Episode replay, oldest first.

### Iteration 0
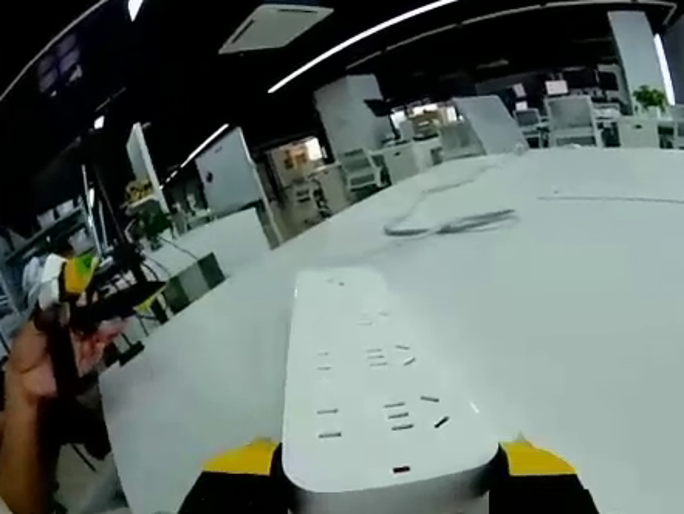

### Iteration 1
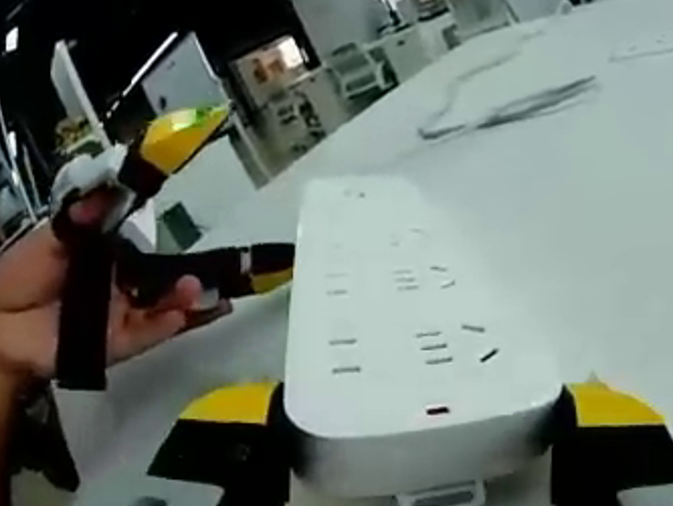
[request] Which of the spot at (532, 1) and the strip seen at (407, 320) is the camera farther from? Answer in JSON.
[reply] {"value": "spot at (532, 1)"}
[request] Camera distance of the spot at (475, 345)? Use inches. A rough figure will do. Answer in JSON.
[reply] {"value_in": 4}
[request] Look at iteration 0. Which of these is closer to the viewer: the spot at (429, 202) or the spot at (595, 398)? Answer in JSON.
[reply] {"value": "spot at (595, 398)"}
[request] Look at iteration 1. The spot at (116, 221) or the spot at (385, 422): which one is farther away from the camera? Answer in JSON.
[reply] {"value": "spot at (116, 221)"}
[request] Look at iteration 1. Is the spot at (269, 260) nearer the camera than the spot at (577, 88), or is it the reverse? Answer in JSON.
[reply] {"value": "spot at (269, 260)"}
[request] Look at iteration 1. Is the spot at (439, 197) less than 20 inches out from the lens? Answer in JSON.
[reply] {"value": true}
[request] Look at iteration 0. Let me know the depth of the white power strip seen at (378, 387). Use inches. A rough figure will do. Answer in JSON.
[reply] {"value_in": 4}
